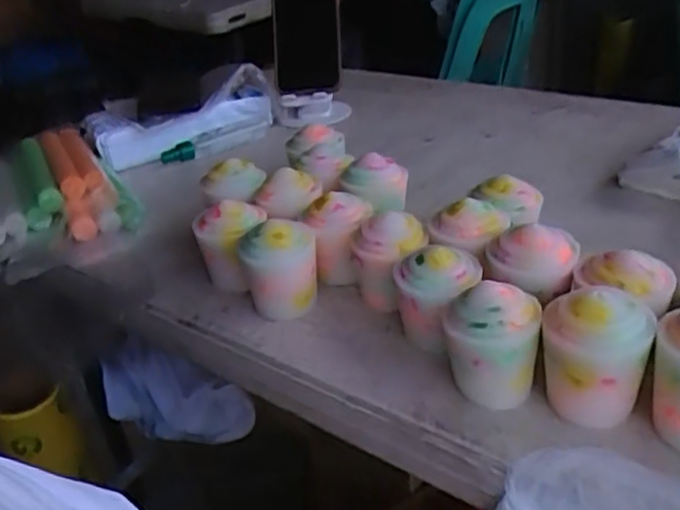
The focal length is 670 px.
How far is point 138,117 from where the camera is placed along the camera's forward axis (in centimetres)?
79.1

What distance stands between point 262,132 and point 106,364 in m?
0.370

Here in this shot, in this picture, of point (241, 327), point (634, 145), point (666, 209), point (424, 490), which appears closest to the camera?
point (241, 327)

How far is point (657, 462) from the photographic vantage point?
362mm

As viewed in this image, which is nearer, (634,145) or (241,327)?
(241,327)

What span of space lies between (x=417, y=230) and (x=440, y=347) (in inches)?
3.45

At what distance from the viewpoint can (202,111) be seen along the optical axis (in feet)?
2.657

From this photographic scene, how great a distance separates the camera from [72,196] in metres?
0.681

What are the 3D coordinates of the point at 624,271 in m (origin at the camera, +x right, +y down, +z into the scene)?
(0.172, 0.010, 0.407)

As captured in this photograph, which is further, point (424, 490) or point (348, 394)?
point (424, 490)

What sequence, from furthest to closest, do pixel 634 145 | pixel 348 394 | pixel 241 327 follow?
pixel 634 145 > pixel 241 327 > pixel 348 394

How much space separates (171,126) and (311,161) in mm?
269

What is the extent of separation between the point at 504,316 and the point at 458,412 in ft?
0.231

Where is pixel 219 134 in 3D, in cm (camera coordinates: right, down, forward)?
(-14.9, -14.9, 83.3)

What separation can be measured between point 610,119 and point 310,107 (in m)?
0.362

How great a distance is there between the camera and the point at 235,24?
165.5 cm

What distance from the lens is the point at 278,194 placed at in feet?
1.810

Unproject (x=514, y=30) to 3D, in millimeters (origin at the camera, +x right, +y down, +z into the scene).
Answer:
(404, -520, 1563)

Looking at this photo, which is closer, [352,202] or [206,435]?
[352,202]

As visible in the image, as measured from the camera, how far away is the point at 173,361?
908 mm

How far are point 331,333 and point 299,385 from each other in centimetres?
5.0

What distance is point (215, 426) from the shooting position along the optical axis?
3.049ft

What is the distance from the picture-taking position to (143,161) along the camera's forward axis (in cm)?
79.7
